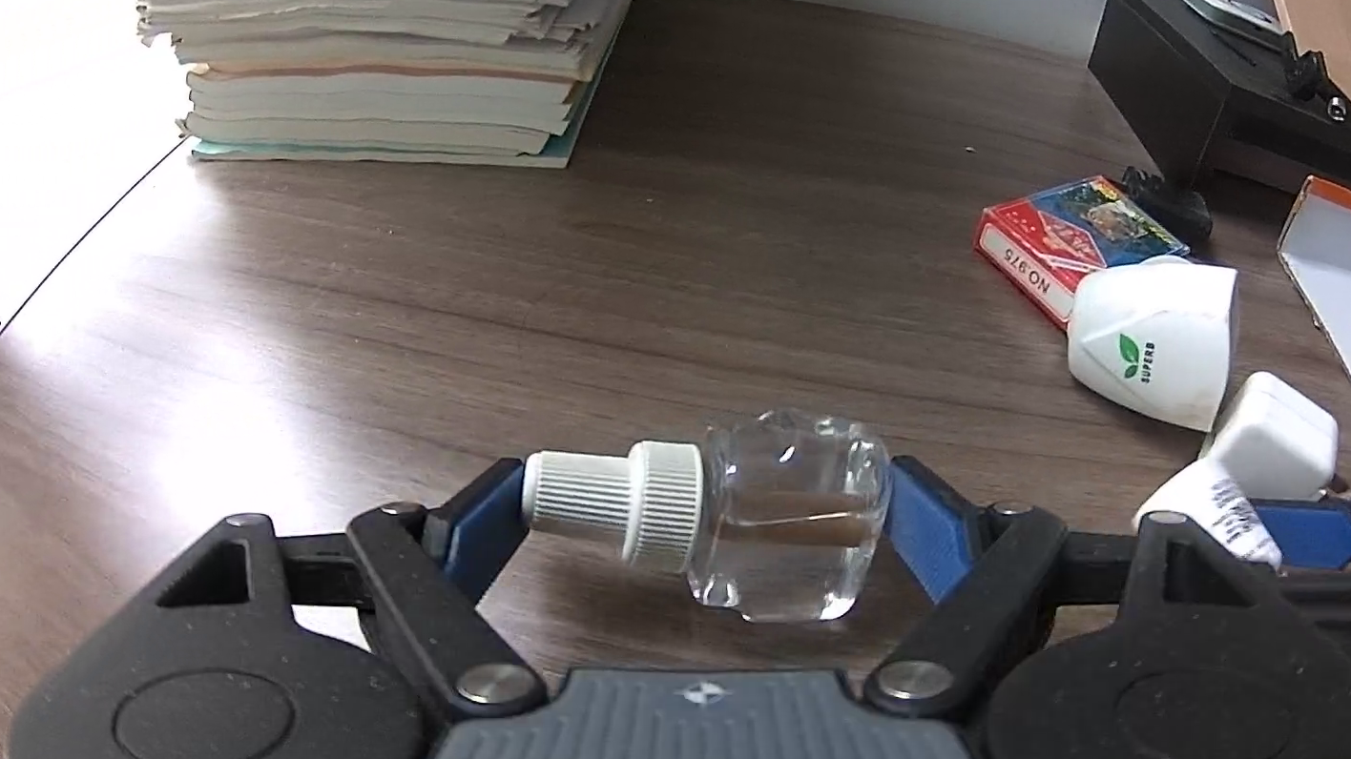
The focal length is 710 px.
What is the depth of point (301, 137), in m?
0.295
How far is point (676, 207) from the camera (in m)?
0.284
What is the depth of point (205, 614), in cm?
6.0
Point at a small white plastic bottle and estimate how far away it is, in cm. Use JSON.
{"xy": [771, 521], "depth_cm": 13.0}
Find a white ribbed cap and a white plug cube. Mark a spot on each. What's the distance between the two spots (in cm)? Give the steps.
White ribbed cap: pixel (644, 499), depth ≈ 13.1 cm
White plug cube: pixel (1275, 442), depth ≈ 15.8 cm
Offset across the image ≈ 17.9 cm
Depth offset = 15.8 - 13.1 = 2.7 cm
Total distance = sqrt(offset across the image^2 + depth offset^2) = sqrt(17.9^2 + 2.7^2) = 18.1 cm
